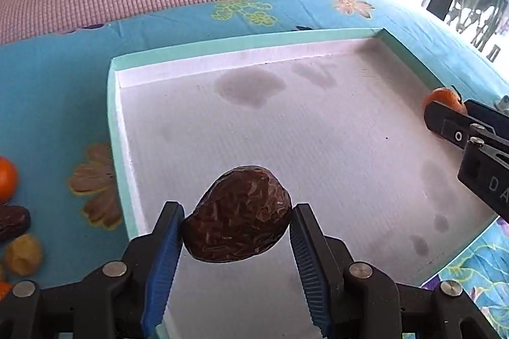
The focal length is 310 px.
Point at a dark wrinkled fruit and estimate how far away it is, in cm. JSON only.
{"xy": [241, 218], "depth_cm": 11.0}
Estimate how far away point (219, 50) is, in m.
0.268
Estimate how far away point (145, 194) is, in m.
0.192
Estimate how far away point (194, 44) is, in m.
0.256
